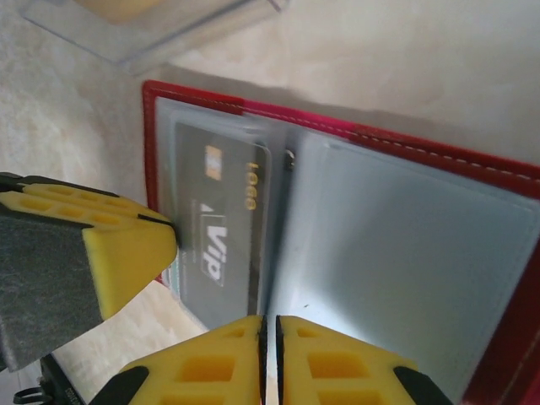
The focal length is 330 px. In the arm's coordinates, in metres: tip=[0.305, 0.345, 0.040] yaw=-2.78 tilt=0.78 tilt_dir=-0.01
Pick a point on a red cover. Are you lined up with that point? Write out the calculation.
Red cover: pixel (507, 375)
Where the gripper would land, going straight down: (312, 306)
Offset right in the image ~ 0.051 m
Offset up in the image ~ -0.002 m
Image right, in the arm's axes = (cos(yaw), sin(yaw)) = (cos(-2.78), sin(-2.78)) = (-0.935, -0.354)
Image up, in the arm's axes = (-sin(yaw), cos(yaw)) = (0.354, -0.935)
Move = offset right * image right + offset up * image up = 0.051 * (-0.935, -0.354) + (-0.002) * (0.354, -0.935) = (-0.048, -0.016) m
Goal = tip + move = (0.305, 0.345) + (-0.048, -0.016) = (0.257, 0.329) m
Length of the move = sqrt((-0.048)**2 + (-0.016)**2) = 0.051 m
Lined up (within 0.02 m)? 0.051 >= 0.02, so no
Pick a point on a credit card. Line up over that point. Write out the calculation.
Credit card: pixel (222, 170)
Where the gripper would land, going straight down: (312, 306)
Offset right in the image ~ -0.031 m
Offset up in the image ~ 0.043 m
Image right, in the arm's axes = (cos(yaw), sin(yaw)) = (cos(-2.78), sin(-2.78)) = (-0.935, -0.354)
Image up, in the arm's axes = (-sin(yaw), cos(yaw)) = (0.354, -0.935)
Move = offset right * image right + offset up * image up = -0.031 * (-0.935, -0.354) + 0.043 * (0.354, -0.935) = (0.044, -0.029) m
Goal = tip + move = (0.305, 0.345) + (0.044, -0.029) = (0.349, 0.316) m
Length of the move = sqrt(0.044**2 + (-0.029)**2) = 0.053 m
Lined up already (within 0.02 m)? 0.053 >= 0.02, so no
